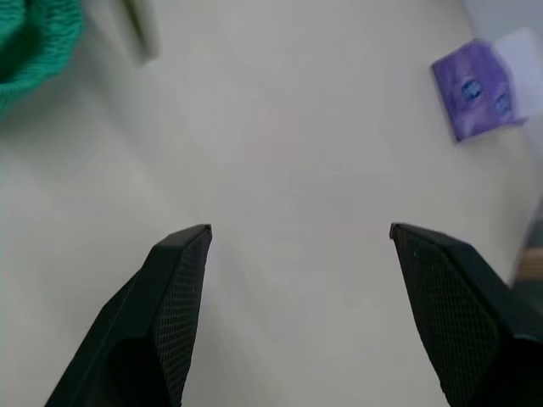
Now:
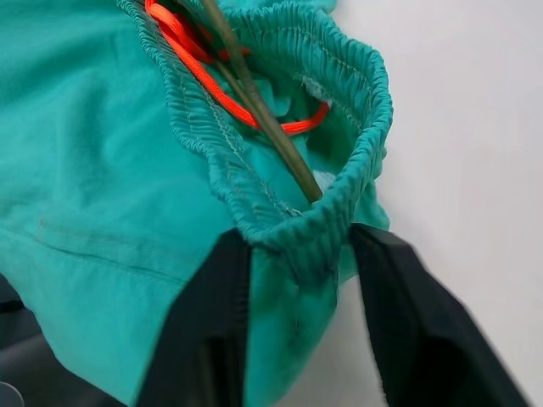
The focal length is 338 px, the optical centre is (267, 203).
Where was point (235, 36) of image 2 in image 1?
out of view
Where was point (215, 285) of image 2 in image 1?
on the gripper
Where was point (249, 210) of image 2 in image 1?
out of view
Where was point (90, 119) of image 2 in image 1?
out of view
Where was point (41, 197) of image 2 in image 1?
out of view
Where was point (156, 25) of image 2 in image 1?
out of view
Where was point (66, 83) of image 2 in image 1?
out of view
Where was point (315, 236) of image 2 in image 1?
out of view
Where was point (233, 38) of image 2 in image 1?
out of view
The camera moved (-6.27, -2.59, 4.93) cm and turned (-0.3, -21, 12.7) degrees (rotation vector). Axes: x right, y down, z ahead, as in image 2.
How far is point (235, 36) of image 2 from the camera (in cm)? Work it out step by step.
Same point in image 1: out of view, so can't triangulate
Depth ~ 14.7 cm
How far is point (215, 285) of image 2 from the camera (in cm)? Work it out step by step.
Same point in image 1: it moves with the camera, so can't triangulate
Depth ~ 6.8 cm
